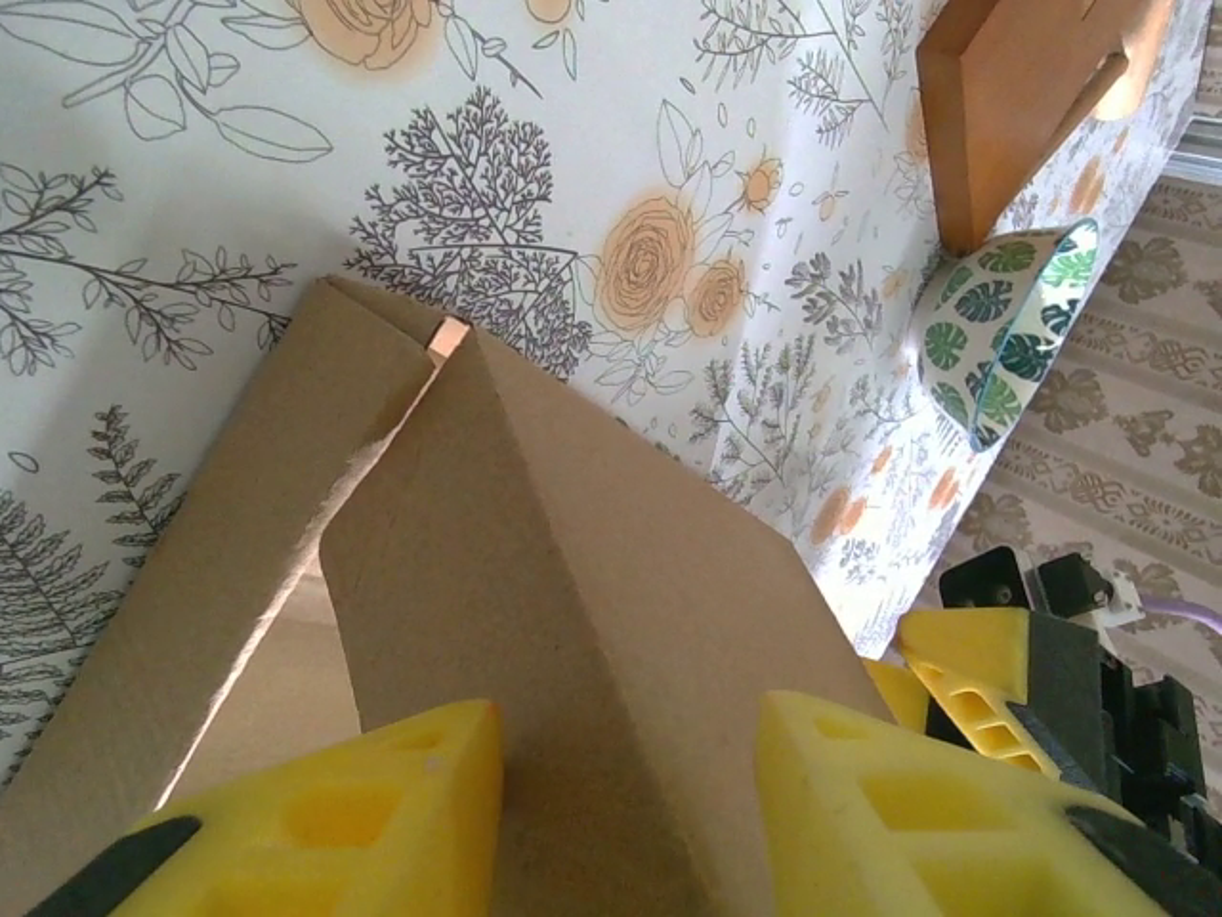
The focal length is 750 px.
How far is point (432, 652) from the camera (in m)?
0.11
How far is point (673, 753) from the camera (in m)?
0.09
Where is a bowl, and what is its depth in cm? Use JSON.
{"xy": [995, 314], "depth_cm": 33.4}
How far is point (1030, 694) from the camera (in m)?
0.22
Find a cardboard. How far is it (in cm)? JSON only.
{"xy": [524, 558], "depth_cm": 10.8}
